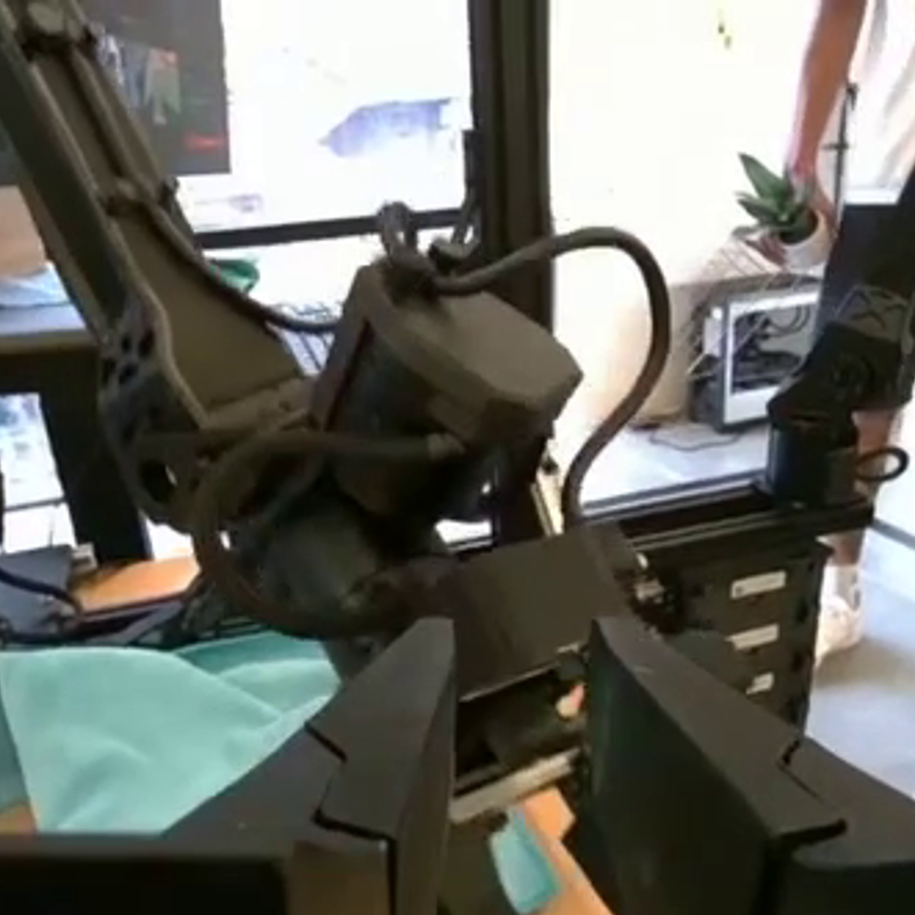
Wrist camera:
* **range to the towel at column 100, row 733 (mm):** 452
* **the towel alignment move from the gripper axis (mm; use signs: + is right and up):** (-186, -207)
